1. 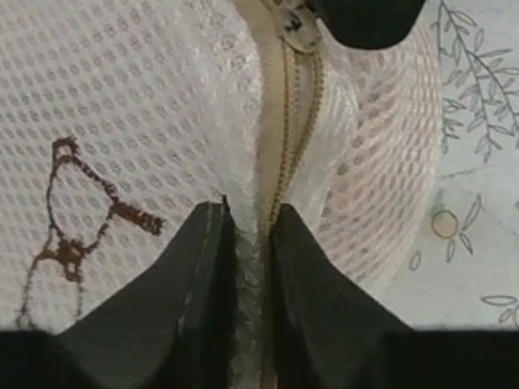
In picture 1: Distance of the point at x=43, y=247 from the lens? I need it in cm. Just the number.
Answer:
19.2
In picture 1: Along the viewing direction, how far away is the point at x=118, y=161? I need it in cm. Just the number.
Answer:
16.9
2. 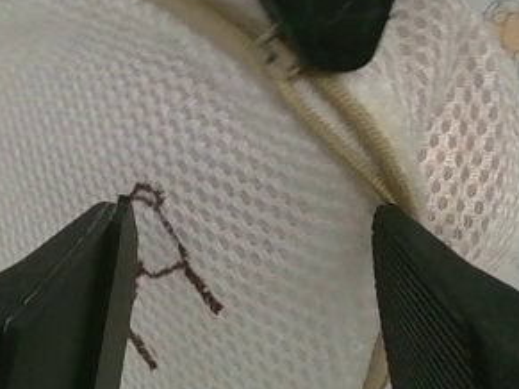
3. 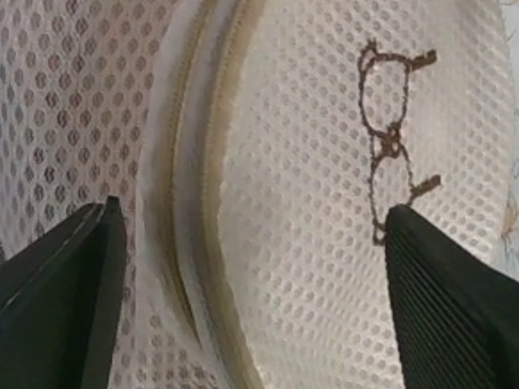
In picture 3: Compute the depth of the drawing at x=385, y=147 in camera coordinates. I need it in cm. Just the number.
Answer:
20.7
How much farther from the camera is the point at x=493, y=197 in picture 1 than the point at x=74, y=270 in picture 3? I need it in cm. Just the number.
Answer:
12.4
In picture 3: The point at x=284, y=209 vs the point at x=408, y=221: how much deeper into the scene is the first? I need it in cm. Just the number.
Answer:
4.3
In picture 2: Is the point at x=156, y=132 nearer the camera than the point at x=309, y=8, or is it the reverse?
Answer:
point at x=309, y=8
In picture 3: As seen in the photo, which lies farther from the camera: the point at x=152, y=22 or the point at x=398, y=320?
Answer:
point at x=152, y=22
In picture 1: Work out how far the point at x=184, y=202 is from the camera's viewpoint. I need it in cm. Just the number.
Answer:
15.8
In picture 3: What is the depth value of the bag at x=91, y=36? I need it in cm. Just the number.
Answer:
15.6
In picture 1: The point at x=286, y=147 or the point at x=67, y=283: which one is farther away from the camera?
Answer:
point at x=67, y=283
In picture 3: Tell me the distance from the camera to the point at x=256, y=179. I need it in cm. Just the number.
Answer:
16.8
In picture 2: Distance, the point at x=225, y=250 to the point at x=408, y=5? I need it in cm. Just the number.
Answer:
6.9
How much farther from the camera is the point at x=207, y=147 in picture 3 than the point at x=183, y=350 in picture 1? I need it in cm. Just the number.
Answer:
6.4
